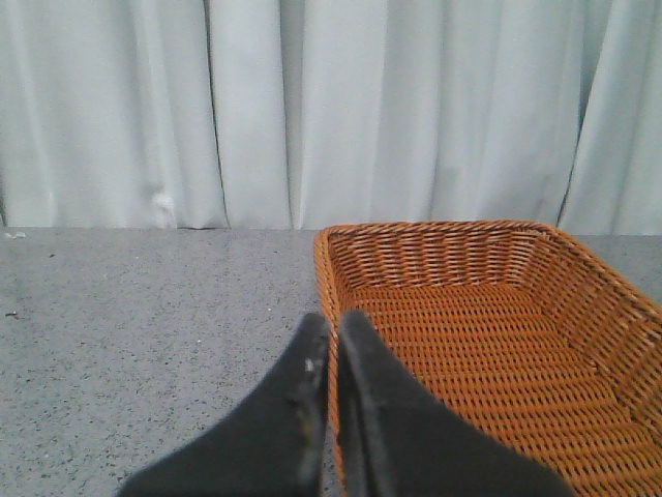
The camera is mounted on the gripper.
Which one is closer up, the surface at (x=181, y=331) or the surface at (x=160, y=204)?
A: the surface at (x=160, y=204)
B: the surface at (x=181, y=331)
B: the surface at (x=181, y=331)

the surface at (x=42, y=221) vs the surface at (x=460, y=396), which is further away
A: the surface at (x=460, y=396)
B: the surface at (x=42, y=221)
B: the surface at (x=42, y=221)

distance camera the surface at (x=172, y=191)
A: 13.6 centimeters
B: 62.3 centimeters
C: 6.3 centimeters
D: 29.1 centimeters
B: 62.3 centimeters

Calculate the distance from the surface at (x=460, y=396) to the surface at (x=220, y=247).
A: 34.1 centimeters
B: 52.7 centimeters
C: 81.3 centimeters
A: 34.1 centimeters

Give me the range from the camera to the surface at (x=220, y=247).
A: 128.8 centimeters
B: 59.9 centimeters
C: 276.9 centimeters
B: 59.9 centimeters

